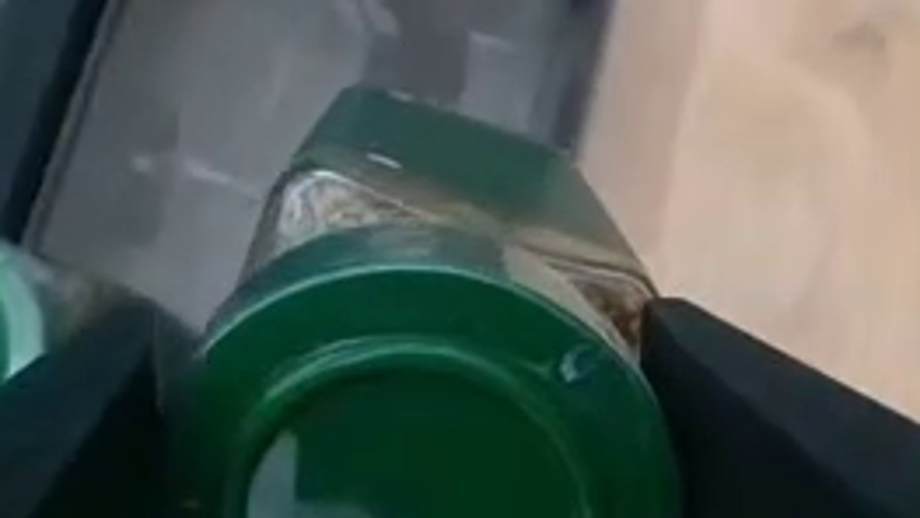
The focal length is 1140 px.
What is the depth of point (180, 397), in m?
0.091
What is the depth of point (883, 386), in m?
0.266
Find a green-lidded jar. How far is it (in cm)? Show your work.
Pixel: (425, 474)
Endpoints: (173, 482), (676, 501)
Size in pixels = √((676 − 173)² + (501 − 482)²) = 503 px
Actual size ≈ 3.9 cm
Depth = focal length × actual size / size in pixels = 1140 × 3.9 / 503 = 8.8 cm
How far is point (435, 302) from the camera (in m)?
0.086
